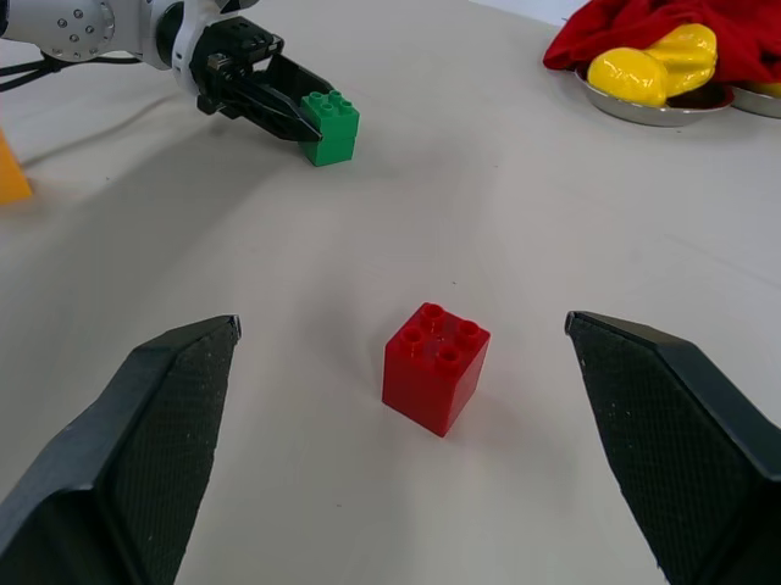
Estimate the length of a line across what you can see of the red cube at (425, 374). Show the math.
Actual size: about 4.7 cm
Edges: (402, 413), (461, 317)
Size in the image = sqrt((461 - 402)^2 + (413 - 317)^2) = 113 px
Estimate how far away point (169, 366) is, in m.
0.071
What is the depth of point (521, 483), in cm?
18.6
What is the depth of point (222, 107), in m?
0.340
